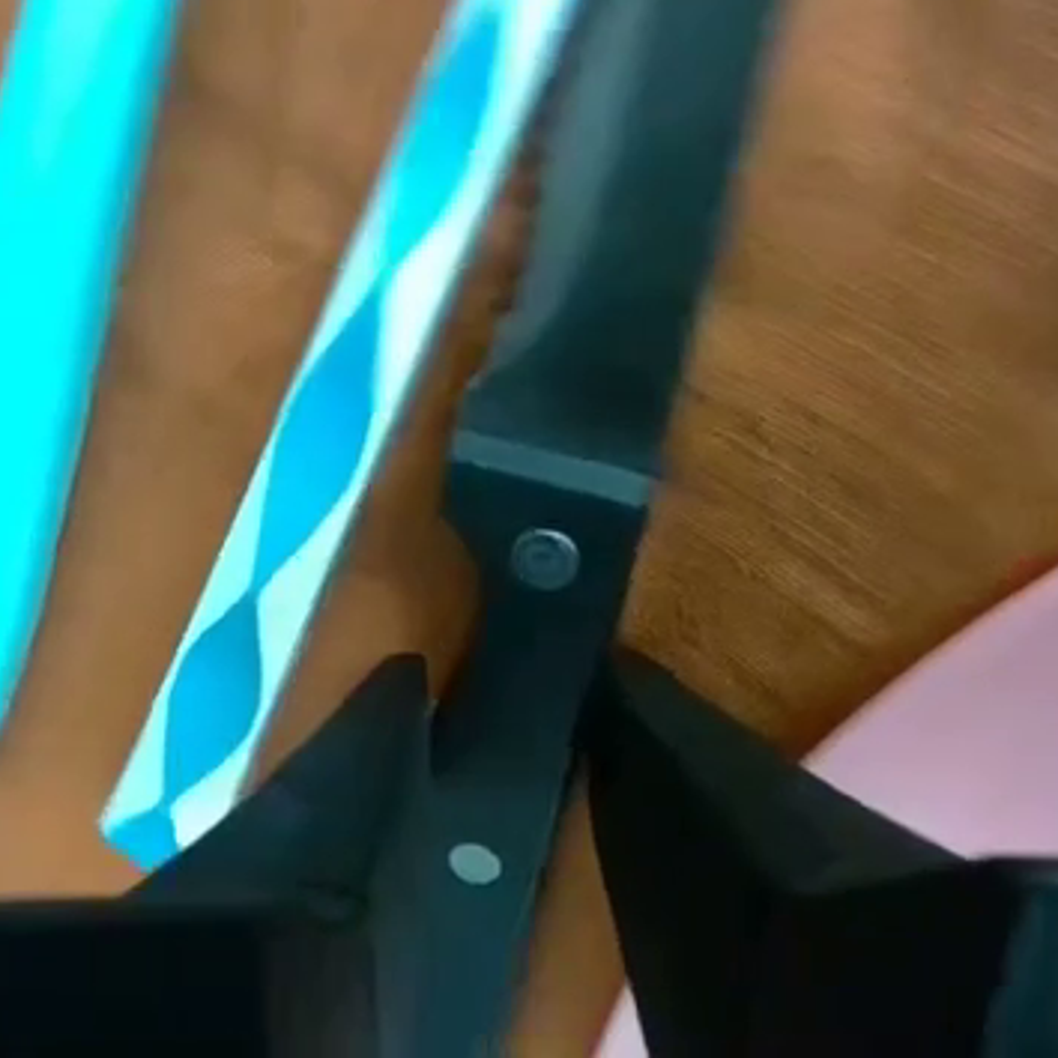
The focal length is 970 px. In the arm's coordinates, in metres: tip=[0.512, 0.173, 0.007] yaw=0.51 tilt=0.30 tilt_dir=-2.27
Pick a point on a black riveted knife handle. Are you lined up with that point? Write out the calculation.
Black riveted knife handle: pixel (587, 372)
Where the gripper would land: (505, 685)
Offset right in the image ~ 0.006 m
Offset up in the image ~ 0.039 m
Image right, in the arm's axes = (cos(yaw), sin(yaw)) = (cos(0.51), sin(0.51)) = (0.873, 0.488)
Image up, in the arm's axes = (-sin(yaw), cos(yaw)) = (-0.488, 0.873)
Move = offset right * image right + offset up * image up = 0.006 * (0.873, 0.488) + 0.039 * (-0.488, 0.873) = (-0.014, 0.037) m
Goal = tip + move = (0.512, 0.173) + (-0.014, 0.037) = (0.498, 0.210) m
Distance to move = sqrt((-0.014)**2 + 0.037**2) = 0.040 m
Lined up (within 0.02 m)? 0.040 >= 0.02, so no
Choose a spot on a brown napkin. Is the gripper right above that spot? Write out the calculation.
Brown napkin: pixel (841, 431)
Where the gripper would land: (505, 685)
Offset right in the image ~ 0.027 m
Offset up in the image ~ 0.036 m
Image right, in the arm's axes = (cos(yaw), sin(yaw)) = (cos(0.51), sin(0.51)) = (0.873, 0.488)
Image up, in the arm's axes = (-sin(yaw), cos(yaw)) = (-0.488, 0.873)
Move = offset right * image right + offset up * image up = 0.027 * (0.873, 0.488) + 0.036 * (-0.488, 0.873) = (0.006, 0.045) m
Goal = tip + move = (0.512, 0.173) + (0.006, 0.045) = (0.518, 0.218) m
Distance to move = sqrt(0.006**2 + 0.045**2) = 0.045 m
Lined up (within 0.02 m)? 0.045 >= 0.02, so no
